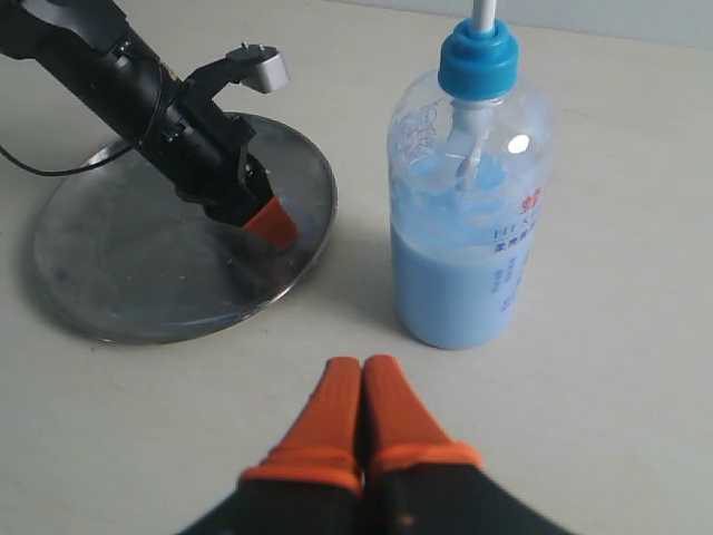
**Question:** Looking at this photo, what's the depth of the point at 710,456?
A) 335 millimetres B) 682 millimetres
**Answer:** A) 335 millimetres

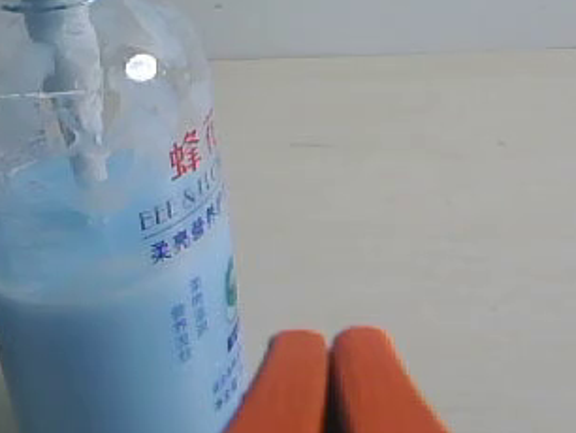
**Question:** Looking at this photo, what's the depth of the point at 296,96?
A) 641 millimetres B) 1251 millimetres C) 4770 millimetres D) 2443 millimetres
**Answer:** A) 641 millimetres

